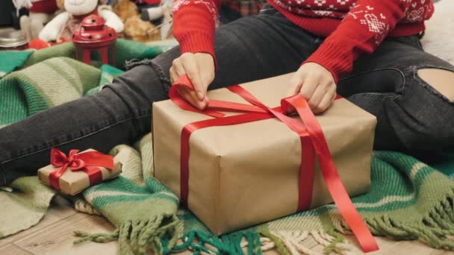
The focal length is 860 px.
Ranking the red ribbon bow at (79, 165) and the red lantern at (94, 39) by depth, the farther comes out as the red lantern.
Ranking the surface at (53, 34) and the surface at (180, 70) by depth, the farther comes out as the surface at (53, 34).
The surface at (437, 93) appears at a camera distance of 1.5 m.
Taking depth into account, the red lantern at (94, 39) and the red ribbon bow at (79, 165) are 0.6 m apart.
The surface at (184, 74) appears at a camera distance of 1.5 m.
